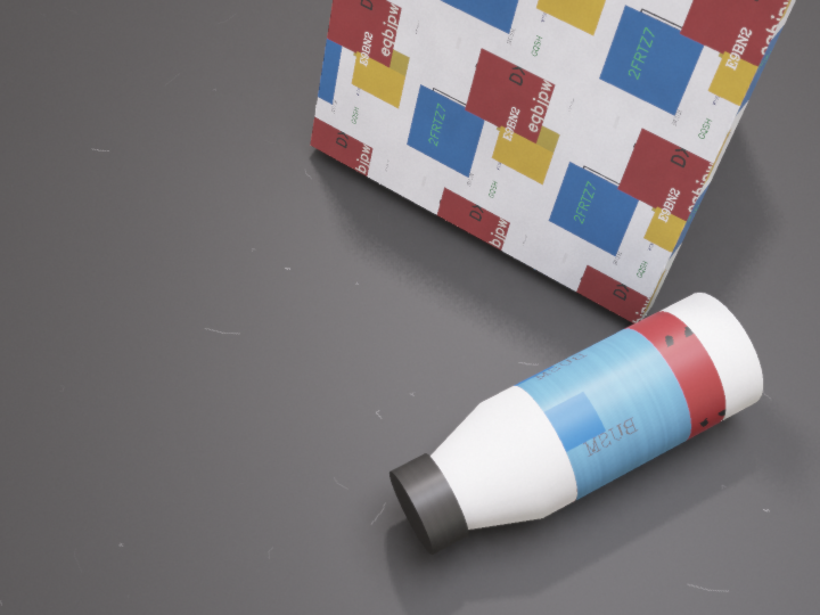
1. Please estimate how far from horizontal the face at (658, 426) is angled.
52 deg.
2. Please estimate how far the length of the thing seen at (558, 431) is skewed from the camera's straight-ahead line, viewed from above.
63 deg.
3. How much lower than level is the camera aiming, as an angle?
62 deg.
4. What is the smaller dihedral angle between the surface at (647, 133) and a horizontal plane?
69 deg.
